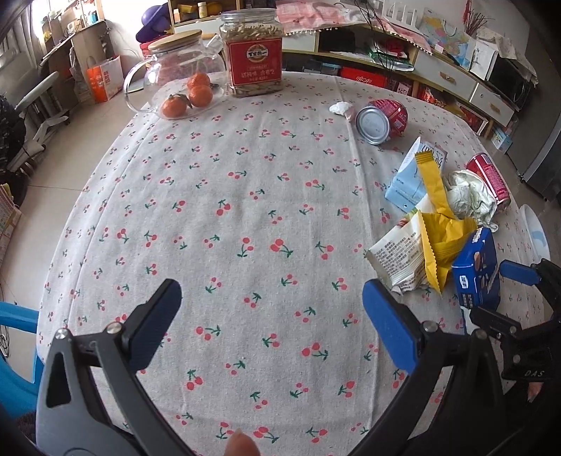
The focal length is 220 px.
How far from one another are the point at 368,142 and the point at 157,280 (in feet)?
0.942

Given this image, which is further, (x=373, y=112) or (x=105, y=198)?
(x=373, y=112)

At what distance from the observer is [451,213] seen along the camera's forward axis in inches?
5.80

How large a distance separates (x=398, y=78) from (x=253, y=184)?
52.21 inches

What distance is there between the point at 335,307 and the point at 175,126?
0.302m

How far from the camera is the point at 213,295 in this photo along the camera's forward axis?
155 mm

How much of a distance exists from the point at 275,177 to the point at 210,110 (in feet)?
0.558

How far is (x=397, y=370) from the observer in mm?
126

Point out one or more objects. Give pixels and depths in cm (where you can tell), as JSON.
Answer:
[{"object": "glass pitcher", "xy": [175, 62]}, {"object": "cherry-print tablecloth", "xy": [245, 210], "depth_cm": 19.3}, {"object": "white tissue", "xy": [339, 107], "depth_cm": 25.7}, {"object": "white wrapper", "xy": [396, 260], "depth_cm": 15.8}]

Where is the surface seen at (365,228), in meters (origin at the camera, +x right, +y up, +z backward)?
(0.077, -0.001, -0.187)

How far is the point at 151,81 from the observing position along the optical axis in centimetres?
21.4

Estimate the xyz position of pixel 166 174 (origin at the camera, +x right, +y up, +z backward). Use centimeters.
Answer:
(-12.8, 6.0, -21.4)

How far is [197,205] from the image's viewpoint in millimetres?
194

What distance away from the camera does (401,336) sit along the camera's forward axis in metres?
0.067

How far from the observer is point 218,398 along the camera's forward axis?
0.115 metres

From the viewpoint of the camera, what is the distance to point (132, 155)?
0.234 metres

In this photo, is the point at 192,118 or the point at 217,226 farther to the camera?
the point at 192,118

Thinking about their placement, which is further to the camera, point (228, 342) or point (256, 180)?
point (256, 180)
